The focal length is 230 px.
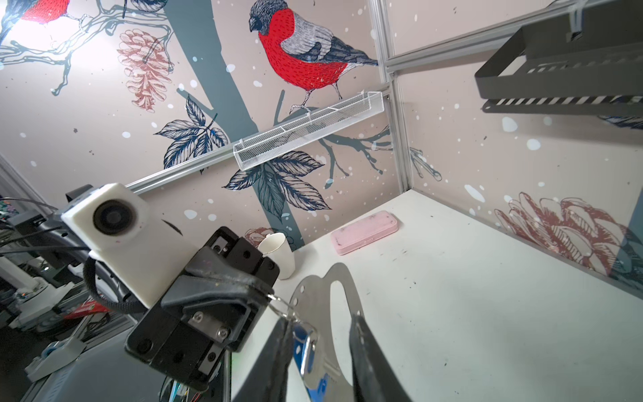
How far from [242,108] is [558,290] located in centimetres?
81.0

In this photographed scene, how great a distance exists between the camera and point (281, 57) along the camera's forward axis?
64.2cm

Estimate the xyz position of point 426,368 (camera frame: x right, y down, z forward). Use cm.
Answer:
(18.3, 27.1, 38.6)

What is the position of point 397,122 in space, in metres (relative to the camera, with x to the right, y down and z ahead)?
(0.275, -0.251, 0.798)

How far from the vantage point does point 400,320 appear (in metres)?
0.468

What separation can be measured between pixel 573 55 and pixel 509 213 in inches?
13.64

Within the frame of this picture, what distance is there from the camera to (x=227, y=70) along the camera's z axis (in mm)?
609

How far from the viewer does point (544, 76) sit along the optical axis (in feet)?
0.902

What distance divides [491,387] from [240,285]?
1.423ft

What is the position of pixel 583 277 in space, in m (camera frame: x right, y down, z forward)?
(0.494, 0.138, 0.422)

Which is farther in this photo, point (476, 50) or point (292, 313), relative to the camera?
point (476, 50)

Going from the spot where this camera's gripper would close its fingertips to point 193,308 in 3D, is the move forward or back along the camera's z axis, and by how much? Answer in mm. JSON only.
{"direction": "forward", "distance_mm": 51}

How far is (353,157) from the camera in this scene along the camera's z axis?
814mm

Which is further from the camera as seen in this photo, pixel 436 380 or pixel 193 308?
pixel 436 380

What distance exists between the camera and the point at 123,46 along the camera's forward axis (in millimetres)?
526

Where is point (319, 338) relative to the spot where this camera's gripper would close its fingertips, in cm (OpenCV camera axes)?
(-0.1, 2.3, 3.2)

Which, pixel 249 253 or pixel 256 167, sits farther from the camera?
pixel 256 167

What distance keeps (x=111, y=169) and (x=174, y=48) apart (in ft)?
1.102

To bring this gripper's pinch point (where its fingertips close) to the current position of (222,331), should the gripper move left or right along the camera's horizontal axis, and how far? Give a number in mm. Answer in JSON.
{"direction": "left", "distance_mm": 70}

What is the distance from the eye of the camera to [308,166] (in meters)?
0.772

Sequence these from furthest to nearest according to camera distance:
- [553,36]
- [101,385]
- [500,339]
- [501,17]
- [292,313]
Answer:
1. [101,385]
2. [501,17]
3. [500,339]
4. [553,36]
5. [292,313]

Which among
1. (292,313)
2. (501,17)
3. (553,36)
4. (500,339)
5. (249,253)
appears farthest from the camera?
(501,17)

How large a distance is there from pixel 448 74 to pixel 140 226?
688 millimetres

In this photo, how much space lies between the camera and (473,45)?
1.513ft

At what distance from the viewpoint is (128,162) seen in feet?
1.975

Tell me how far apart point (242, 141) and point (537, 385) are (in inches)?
28.99

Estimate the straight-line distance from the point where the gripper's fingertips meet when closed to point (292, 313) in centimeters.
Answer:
3.7
